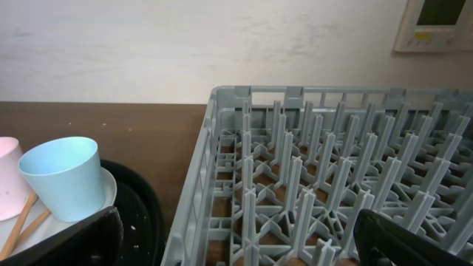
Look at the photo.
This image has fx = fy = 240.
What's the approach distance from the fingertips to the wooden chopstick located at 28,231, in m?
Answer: About 0.124m
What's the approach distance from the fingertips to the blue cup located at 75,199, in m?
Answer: About 0.142m
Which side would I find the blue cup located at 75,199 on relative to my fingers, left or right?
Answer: Left
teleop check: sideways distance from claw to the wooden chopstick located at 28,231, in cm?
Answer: Left 23.3cm
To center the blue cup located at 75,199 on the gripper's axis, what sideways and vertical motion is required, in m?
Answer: Left 0.183m, down 0.112m
